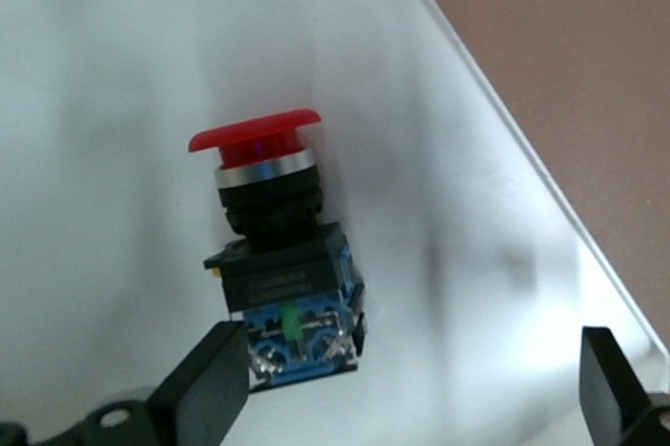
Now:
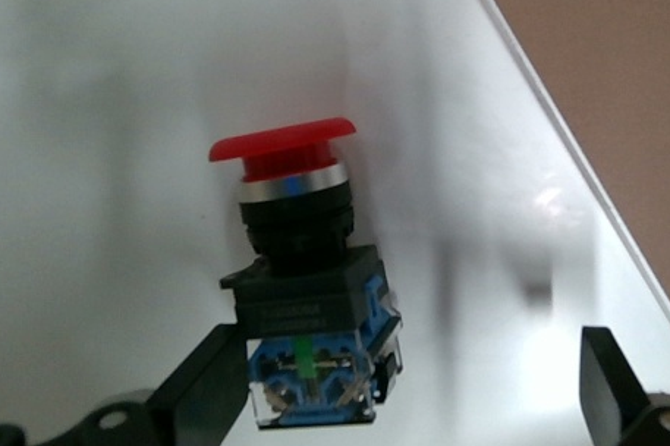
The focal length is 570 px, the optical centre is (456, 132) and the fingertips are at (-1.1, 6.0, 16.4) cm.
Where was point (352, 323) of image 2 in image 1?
[335, 283]
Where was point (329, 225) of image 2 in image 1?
[301, 203]
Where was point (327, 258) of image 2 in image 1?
[303, 233]
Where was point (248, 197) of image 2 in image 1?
[225, 183]
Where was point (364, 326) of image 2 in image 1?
[343, 287]
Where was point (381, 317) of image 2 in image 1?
[351, 283]
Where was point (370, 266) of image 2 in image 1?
[339, 238]
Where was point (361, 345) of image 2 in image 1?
[343, 302]
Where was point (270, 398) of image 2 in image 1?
[260, 362]
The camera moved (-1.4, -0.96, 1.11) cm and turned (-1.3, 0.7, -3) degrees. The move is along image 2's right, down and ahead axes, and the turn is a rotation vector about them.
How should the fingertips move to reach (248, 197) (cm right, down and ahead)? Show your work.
Match in image 1: (225, 183)
Lens distortion: small
Without the rotation = (225, 183) rotated by (1.3, -0.7, 3) degrees = (215, 158)
Shift in y = 158 − 197 = -39 px
Pixels from centre = 158 − 132 = 26 px
Depth = (focal length × move down − pixels from centre × move ahead) ÷ shift = (570 × (-0.96) − 26 × 1.11) ÷ (-39) = (-547.2 − 28.86) ÷ (-39) = -576.06 ÷ (-39) = 14.8 cm
Right of the camera = (x − centre x) × depth ÷ focal length = (248 − 456) × 14.8 ÷ 570 = -5.4 cm
Down from the camera = (y − centre y) × depth ÷ focal length = (197 − 132) × 14.8 ÷ 570 = 1.7 cm
Offset = (right, down, depth) − fingertips = (-5.4, 1.7, 14.8) − (-1.1, 6.0, 16.4) = (-4.3, -4.3, -1.6) cm
Between the fingers? no
